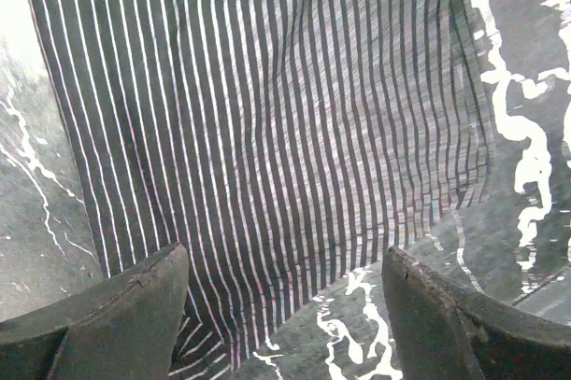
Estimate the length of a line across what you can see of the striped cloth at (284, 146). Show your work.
True size ≈ 19.2 cm
Endpoints: (86, 200), (483, 93)
Size in pixels = sqrt((483 - 86)^2 + (200 - 93)^2) = 411 px
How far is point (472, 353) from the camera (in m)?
0.076
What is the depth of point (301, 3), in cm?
16.6
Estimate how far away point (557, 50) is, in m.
0.210
